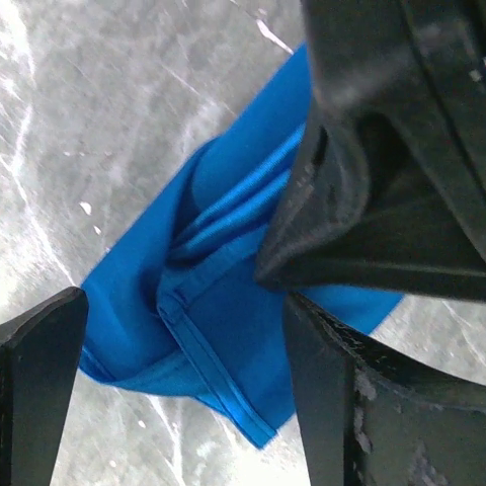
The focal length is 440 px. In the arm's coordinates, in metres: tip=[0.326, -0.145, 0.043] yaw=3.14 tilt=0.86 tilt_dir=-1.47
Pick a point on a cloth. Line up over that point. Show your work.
Cloth: pixel (184, 339)
Going straight down, the gripper lands at: (187, 292)
Error right in the picture ≈ 0.000 m
Error up in the picture ≈ -0.016 m
Picture right, in the arm's axes = (cos(yaw), sin(yaw)) = (cos(3.14), sin(3.14)) = (-1.000, 0.002)
Picture up, in the arm's axes = (-sin(yaw), cos(yaw)) = (-0.002, -1.000)
Move = error right × picture right + error up × picture up = 0.000 × (-1.000, 0.002) + (-0.016) × (-0.002, -1.000) = (0.000, 0.016) m
Target = tip + move = (0.326, -0.145) + (0.000, 0.016) = (0.326, -0.129) m
Distance to move = √(0.000² + 0.016²) = 0.016 m
Lined up before moving (within 0.02 m)? 0.016 < 0.02, so yes
